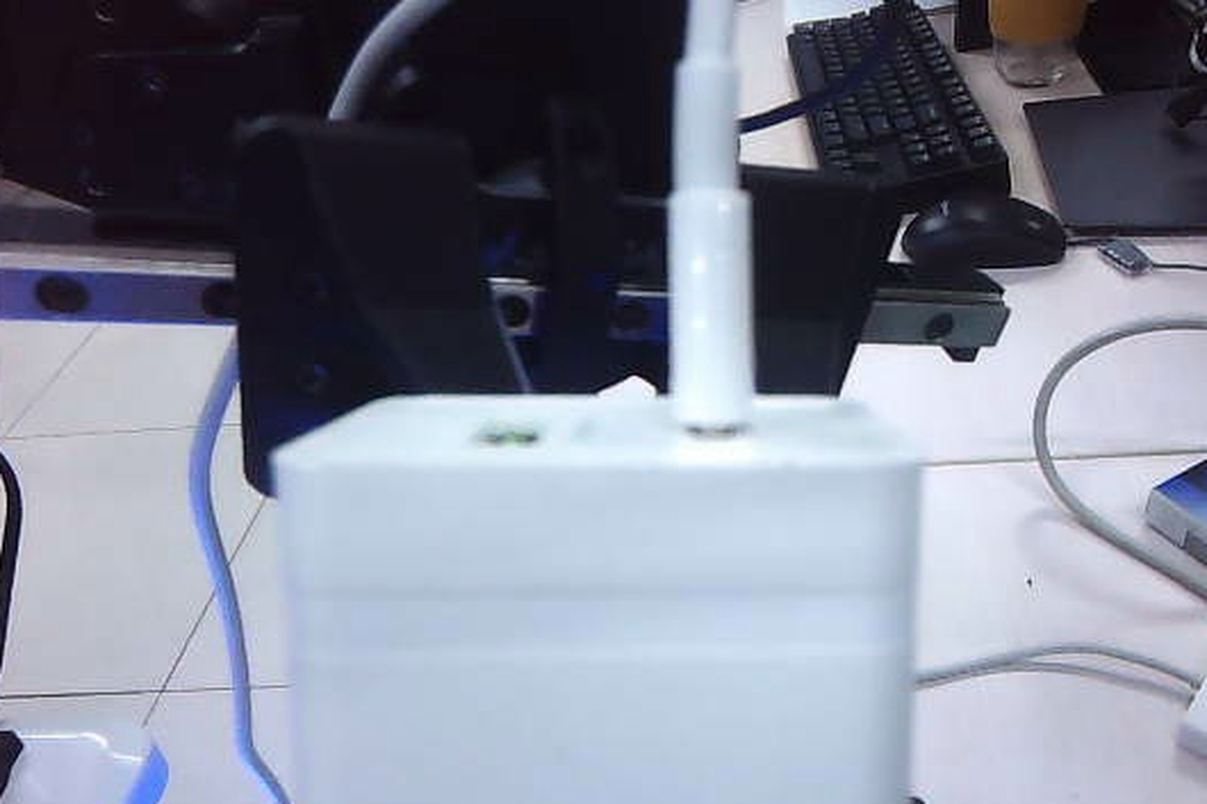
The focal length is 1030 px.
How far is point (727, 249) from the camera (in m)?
0.08
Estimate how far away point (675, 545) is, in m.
0.07
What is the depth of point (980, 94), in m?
0.96
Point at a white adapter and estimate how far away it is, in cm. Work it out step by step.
Position in the image: (602, 652)
Edges: (294, 691), (909, 691)
Apparent size = 909 - 294 = 615 px
Actual size: about 4.2 cm
Depth = focal length * actual size / apparent size = 1030 * 4.2 / 615 = 7.0 cm
